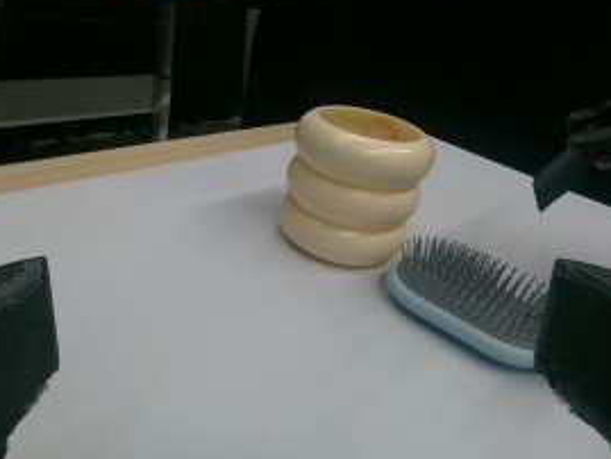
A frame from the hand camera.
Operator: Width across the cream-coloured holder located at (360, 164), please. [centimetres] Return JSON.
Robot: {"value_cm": 9.7}
